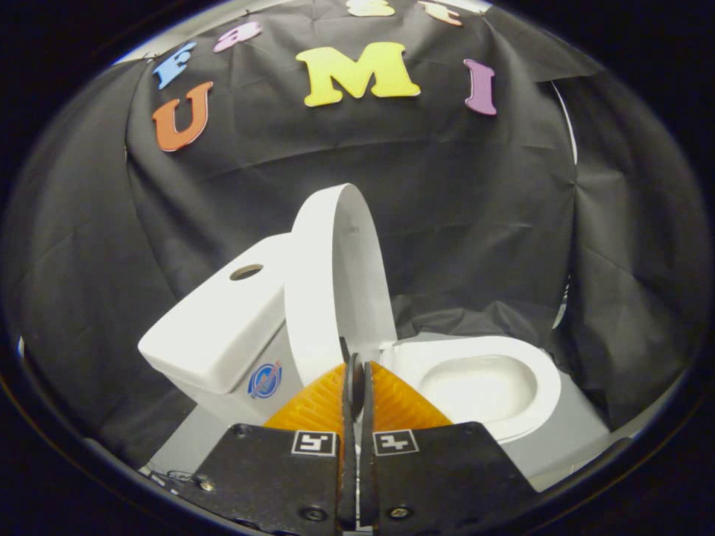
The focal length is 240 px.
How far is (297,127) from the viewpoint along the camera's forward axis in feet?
2.278

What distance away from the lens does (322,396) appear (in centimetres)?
9.8

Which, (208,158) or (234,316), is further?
(208,158)

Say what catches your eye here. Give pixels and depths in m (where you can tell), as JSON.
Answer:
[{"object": "grey tabletop", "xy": [570, 439]}, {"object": "black cloth wall", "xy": [473, 223], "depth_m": 0.913}, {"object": "bowl", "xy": [480, 383]}, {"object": "blue sticker", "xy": [264, 380], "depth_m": 0.208}, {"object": "white toilet", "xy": [354, 350]}, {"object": "tank", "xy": [219, 320], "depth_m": 0.211}]

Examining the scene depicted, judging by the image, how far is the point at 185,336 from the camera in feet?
0.613

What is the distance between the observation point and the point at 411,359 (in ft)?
1.566

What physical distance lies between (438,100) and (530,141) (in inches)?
16.48

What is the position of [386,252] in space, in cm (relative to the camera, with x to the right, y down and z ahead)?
(12.3, -7.4, 100.2)

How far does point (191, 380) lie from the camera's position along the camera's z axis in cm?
15.3

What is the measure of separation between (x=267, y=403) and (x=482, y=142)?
1057 millimetres

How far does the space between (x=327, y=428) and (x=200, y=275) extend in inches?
46.30

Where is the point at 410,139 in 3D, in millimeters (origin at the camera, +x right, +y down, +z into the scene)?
(189, -531, 729)

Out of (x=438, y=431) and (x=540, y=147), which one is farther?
(x=540, y=147)

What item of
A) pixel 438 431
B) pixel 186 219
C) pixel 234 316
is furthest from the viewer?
pixel 186 219

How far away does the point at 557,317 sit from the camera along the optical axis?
93.5cm

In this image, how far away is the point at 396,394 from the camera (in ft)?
0.319

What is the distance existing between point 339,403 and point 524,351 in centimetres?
51.9

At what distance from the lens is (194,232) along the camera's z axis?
2.874 feet
